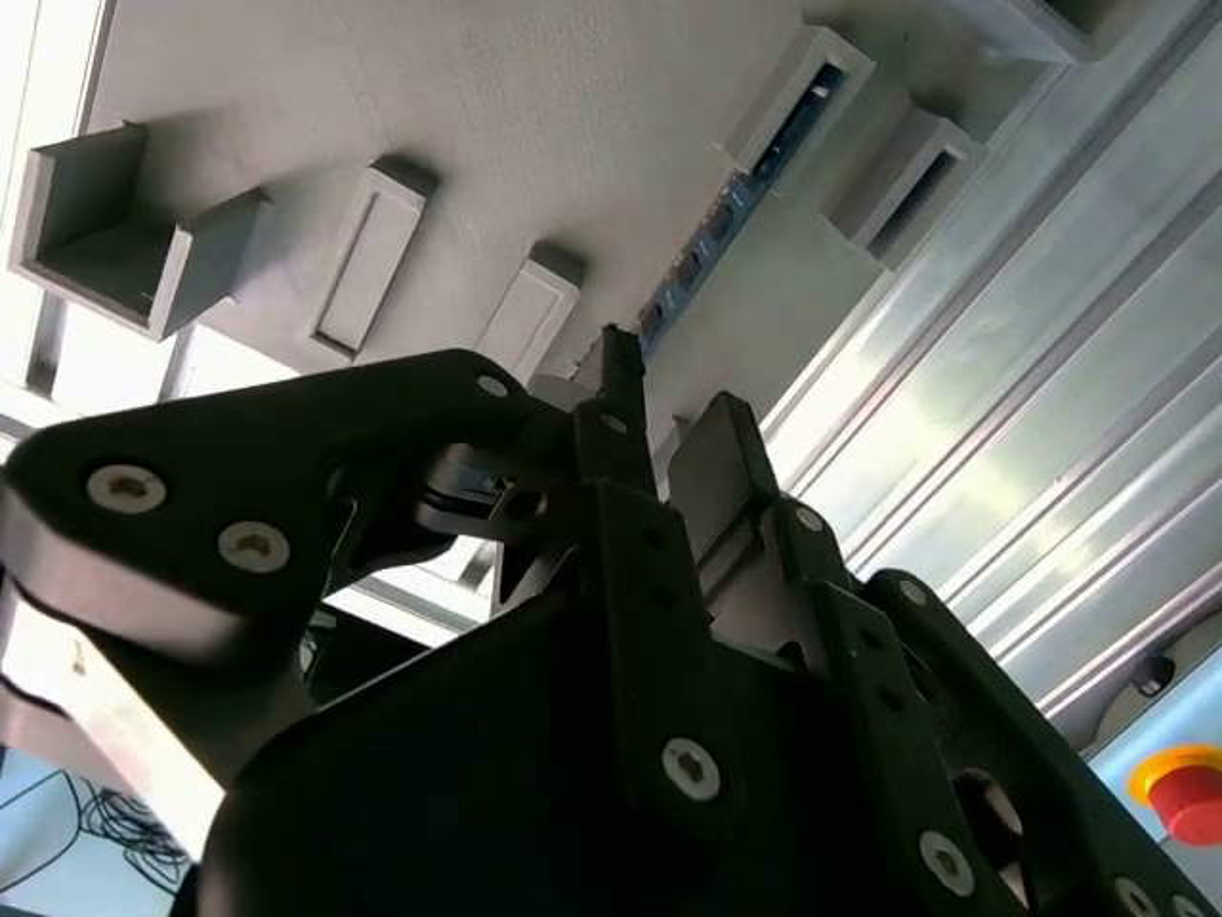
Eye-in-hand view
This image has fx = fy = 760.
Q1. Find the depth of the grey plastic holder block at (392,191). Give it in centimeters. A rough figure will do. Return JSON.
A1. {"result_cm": 20}

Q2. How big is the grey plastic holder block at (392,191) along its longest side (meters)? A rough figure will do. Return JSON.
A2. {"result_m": 0.06}

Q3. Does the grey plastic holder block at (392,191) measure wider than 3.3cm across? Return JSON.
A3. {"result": false}

